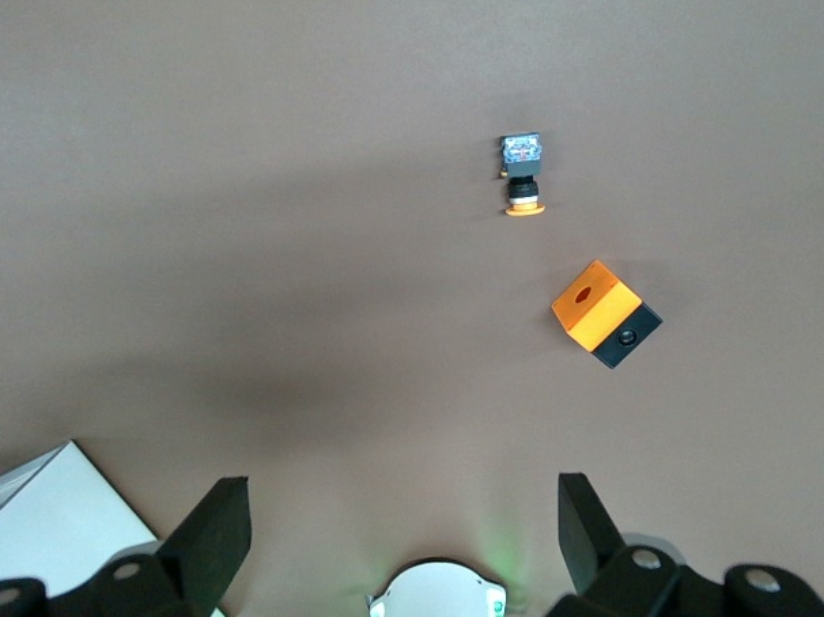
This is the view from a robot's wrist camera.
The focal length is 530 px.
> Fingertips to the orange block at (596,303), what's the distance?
The orange block at (596,303) is 390 millimetres away.
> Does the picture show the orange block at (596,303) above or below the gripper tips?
The orange block at (596,303) appears above the gripper tips in the picture.
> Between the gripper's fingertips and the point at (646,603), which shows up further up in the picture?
The gripper's fingertips are further up in the picture.
